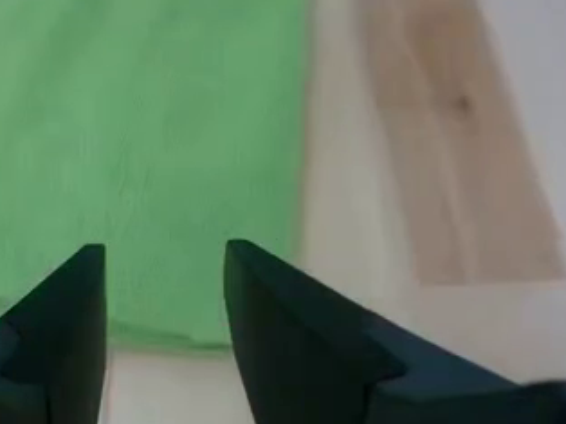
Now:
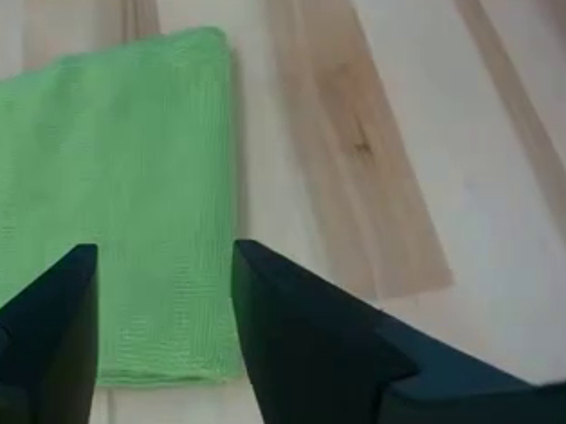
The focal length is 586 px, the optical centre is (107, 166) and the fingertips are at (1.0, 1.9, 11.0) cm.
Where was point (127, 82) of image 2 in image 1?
out of view
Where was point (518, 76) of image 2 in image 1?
out of view
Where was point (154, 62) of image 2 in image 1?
out of view
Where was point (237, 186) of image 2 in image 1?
[299, 130]
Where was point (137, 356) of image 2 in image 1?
[159, 311]
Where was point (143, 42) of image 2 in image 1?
out of view
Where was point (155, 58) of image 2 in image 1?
out of view
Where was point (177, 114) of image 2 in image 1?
[235, 41]
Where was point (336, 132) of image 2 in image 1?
[427, 83]
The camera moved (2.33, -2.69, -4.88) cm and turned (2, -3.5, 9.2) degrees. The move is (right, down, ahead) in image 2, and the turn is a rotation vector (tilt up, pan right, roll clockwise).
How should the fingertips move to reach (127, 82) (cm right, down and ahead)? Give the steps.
In image 1: out of view, so can't triangulate
Depth ≈ 30.4 cm
Right of the camera = (x − centre x) × depth / focal length = (127 − 107) × 30.4 / 586 = 1.0 cm
Down from the camera = (y − centre y) × depth / focal length = (82 − 166) × 30.4 / 586 = -4.4 cm
From the fingertips = (right, down, depth) − fingertips = (1.0, -4.4, 30.4) − (1.0, 1.9, 11.0) = (0.0, -6.3, 19.4) cm
Between the fingers? no
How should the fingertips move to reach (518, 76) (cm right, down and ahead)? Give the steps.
In image 1: out of view, so can't triangulate
Depth ≈ 22.8 cm
Right of the camera ≈ 16.2 cm
Down from the camera ≈ -3.6 cm
From the fingertips = (right, down, depth) − fingertips = (16.2, -3.6, 22.8) − (1.0, 1.9, 11.0) = (15.2, -5.5, 11.8) cm
Between the fingers? no
